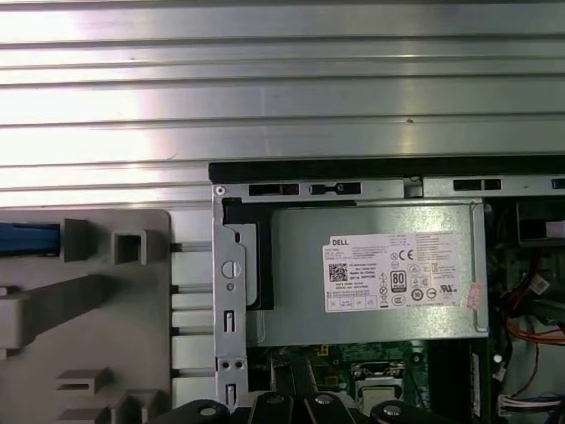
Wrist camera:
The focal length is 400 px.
Q: Tell me the distance between pixel (120, 294) and pixel (157, 377).
(1) 8.5 cm
(2) 24.2 cm
(3) 14.3 cm
A: 1
Q: Distance from pixel (18, 172) to pixel (392, 136)?
(1) 36.4 cm
(2) 11.8 cm
(3) 20.7 cm
(4) 6.7 cm
A: 1
Q: Nearer to camera: pixel (35, 74), or pixel (39, 294)?
(1) pixel (35, 74)
(2) pixel (39, 294)
A: 2
